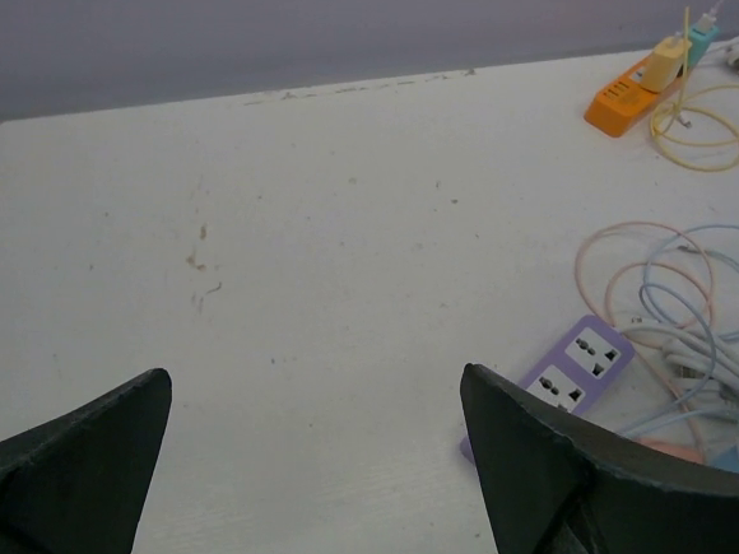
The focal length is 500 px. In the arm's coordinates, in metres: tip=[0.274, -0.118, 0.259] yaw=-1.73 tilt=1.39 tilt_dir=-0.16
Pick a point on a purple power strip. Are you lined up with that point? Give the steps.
Purple power strip: at (572, 376)
Spot straight below the gripper: (329, 504)
Offset right in the image ≈ 0.191 m
Offset up in the image ≈ 0.087 m
Image right, in the arm's axes = (cos(yaw), sin(yaw)) = (cos(-1.73), sin(-1.73)) = (-0.159, -0.987)
Image up, in the arm's axes = (-sin(yaw), cos(yaw)) = (0.987, -0.159)
Move = offset right · image right + offset up · image up = 0.191 · (-0.159, -0.987) + 0.087 · (0.987, -0.159) = (0.055, -0.202) m
Target = tip + move = (0.274, -0.118) + (0.055, -0.202) = (0.329, -0.320) m
Length of the move = √(0.055² + (-0.202)²) = 0.209 m
Lined up (within 0.02 m)? 0.209 ≥ 0.02, so no
